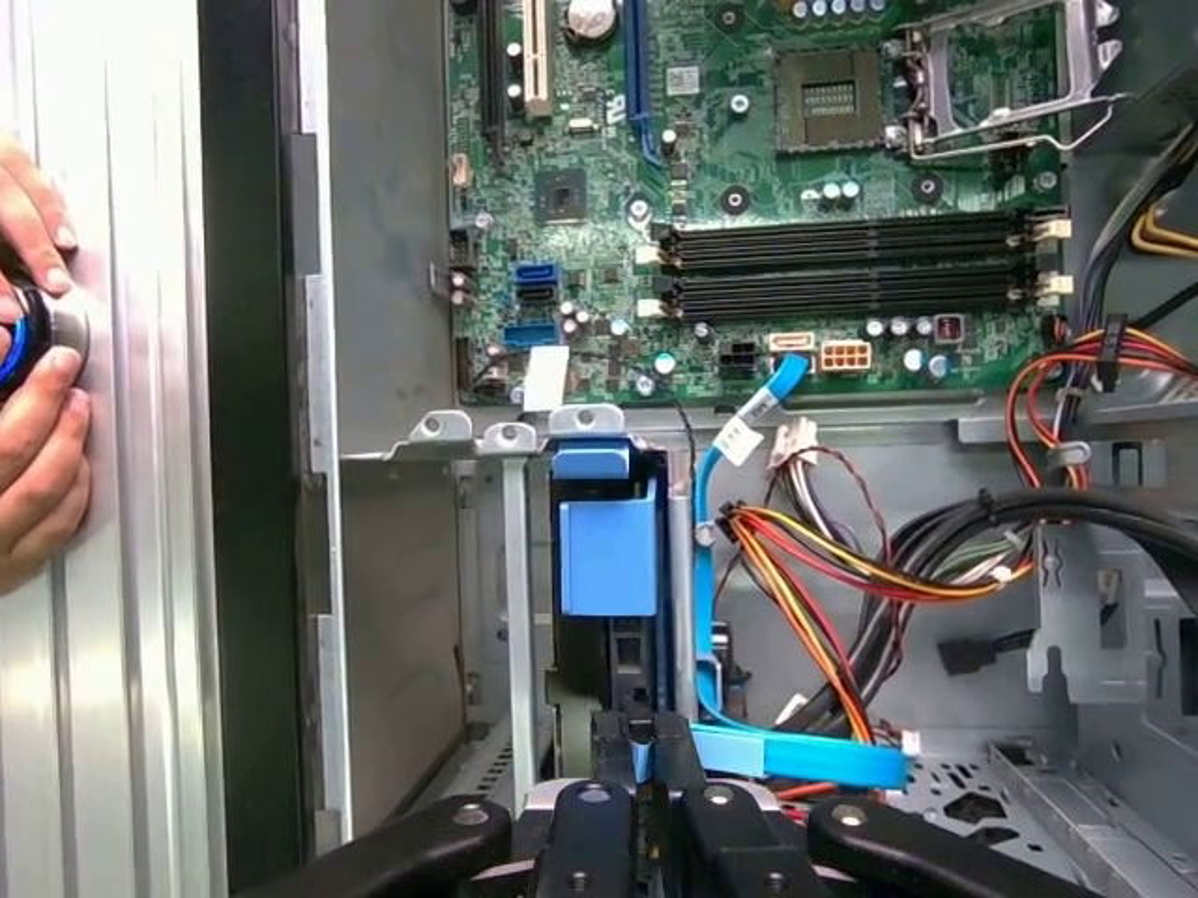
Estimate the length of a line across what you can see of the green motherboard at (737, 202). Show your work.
Actual span ~ 24.6 cm
Opposite edges: (452, 202), (1062, 202)
Apparent span = 1062 - 452 = 610 px
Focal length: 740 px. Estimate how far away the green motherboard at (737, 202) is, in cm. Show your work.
Distance from the camera = focal length * actual span / apparent span = 740 * 24.6 / 610 = 29.8 cm
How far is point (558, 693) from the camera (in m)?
0.17
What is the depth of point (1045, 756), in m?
0.30
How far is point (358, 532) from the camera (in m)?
0.23
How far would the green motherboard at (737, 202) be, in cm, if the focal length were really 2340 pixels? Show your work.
Distance from the camera = focal length * actual span / apparent span = 2340 * 24.6 / 610 = 94.4 cm
